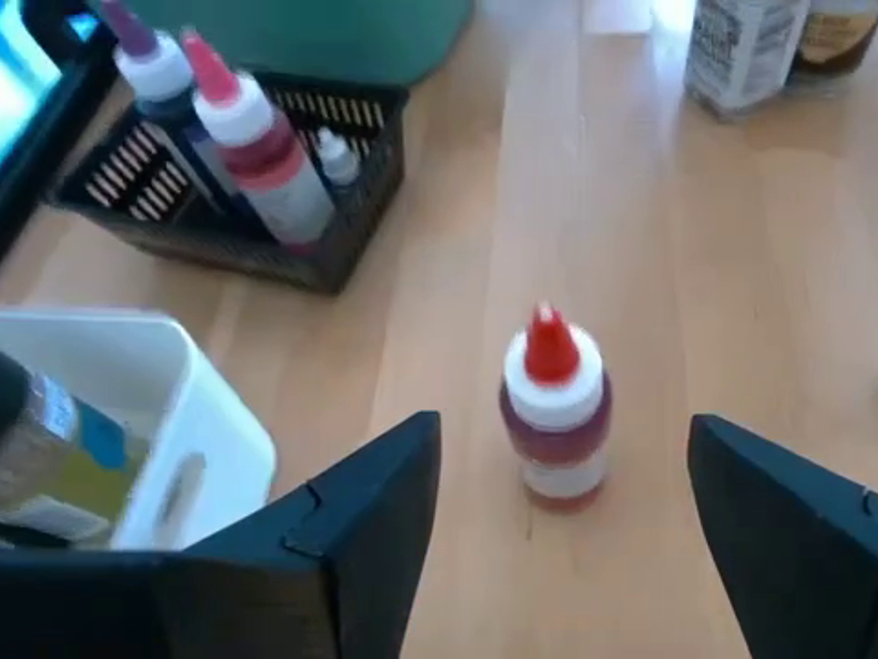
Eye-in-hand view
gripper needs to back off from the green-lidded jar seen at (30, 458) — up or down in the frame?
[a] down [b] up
[b] up

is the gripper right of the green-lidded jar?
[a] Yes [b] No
[a] Yes

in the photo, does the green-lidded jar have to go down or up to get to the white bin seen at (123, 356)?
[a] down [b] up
[b] up

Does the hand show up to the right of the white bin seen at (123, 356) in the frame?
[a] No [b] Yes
[b] Yes

